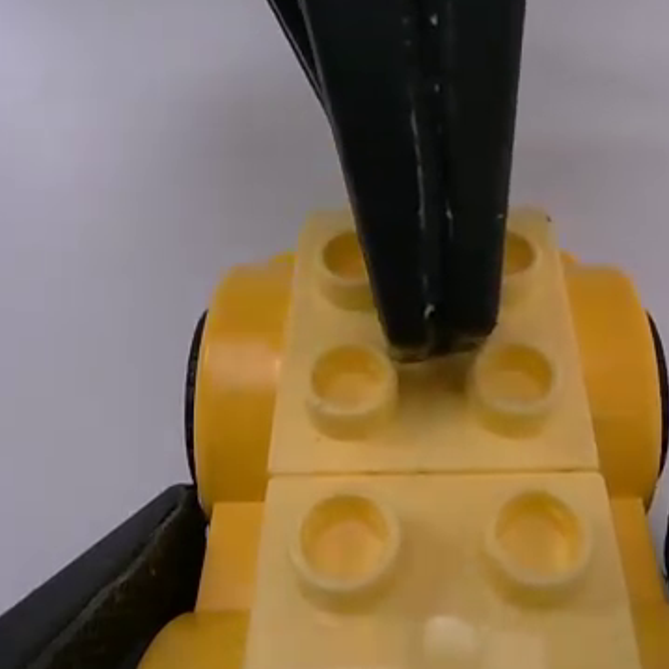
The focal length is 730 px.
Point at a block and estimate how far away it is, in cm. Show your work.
Location: (429, 584)
Edges: (258, 583), (625, 583)
Span in the image = 625 - 258 = 367 px
Real span ≈ 3.4 cm
Depth = focal length · real span / span in the image = 730 · 3.4 / 367 = 6.8 cm
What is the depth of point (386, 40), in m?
0.062
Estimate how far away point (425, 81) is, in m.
0.064
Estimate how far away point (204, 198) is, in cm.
15.4
